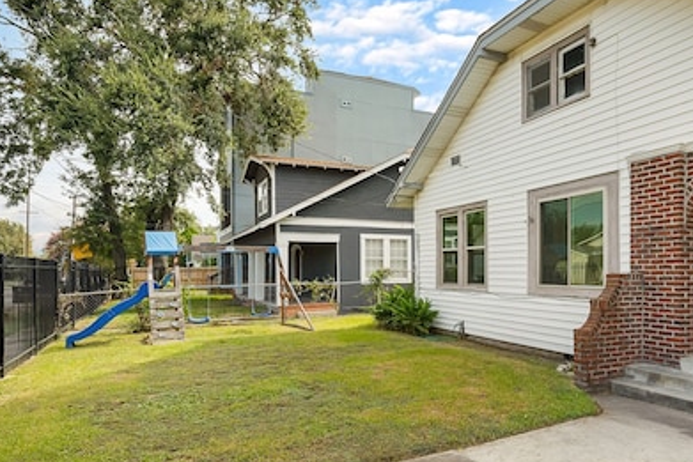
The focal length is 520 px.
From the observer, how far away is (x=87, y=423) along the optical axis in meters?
5.44

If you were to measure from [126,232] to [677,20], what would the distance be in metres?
25.9

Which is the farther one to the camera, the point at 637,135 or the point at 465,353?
the point at 465,353

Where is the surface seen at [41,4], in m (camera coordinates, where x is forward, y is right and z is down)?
(20.98, -10.50, -7.91)

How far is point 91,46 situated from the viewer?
816 inches

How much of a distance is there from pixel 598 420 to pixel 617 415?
327 millimetres

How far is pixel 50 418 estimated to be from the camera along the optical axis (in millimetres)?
5690

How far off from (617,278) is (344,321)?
9.50 metres

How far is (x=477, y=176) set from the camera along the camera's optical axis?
9.76 metres

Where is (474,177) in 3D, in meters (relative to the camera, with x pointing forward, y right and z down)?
(9.88, 2.51, -1.02)

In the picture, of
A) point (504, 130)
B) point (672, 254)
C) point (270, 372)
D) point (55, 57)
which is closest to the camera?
point (672, 254)

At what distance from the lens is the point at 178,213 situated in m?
27.3

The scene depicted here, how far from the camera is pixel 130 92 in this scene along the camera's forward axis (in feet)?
61.9

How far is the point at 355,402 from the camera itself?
571cm

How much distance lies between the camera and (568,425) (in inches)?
181

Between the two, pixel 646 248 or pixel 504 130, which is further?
pixel 504 130

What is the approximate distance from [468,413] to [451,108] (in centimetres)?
661

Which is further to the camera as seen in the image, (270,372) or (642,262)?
(270,372)

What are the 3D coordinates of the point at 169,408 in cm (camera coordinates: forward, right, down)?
(593, -190, 196)

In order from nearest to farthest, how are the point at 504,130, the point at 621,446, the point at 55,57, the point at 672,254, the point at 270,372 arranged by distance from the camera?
the point at 621,446 → the point at 672,254 → the point at 270,372 → the point at 504,130 → the point at 55,57

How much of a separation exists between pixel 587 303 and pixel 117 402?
616 cm

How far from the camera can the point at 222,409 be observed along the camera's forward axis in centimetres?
575

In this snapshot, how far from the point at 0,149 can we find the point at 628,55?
24.7 metres
